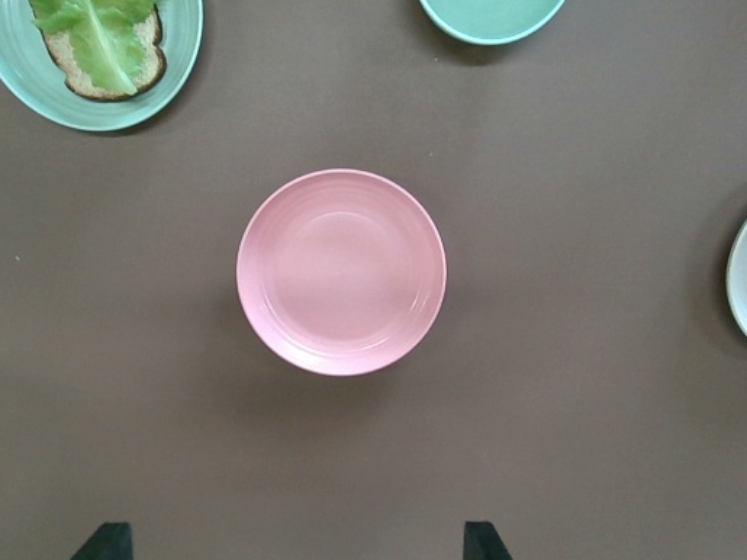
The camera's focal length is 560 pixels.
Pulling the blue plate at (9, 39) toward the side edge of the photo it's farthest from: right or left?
right
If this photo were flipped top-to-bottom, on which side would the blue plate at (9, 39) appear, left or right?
left
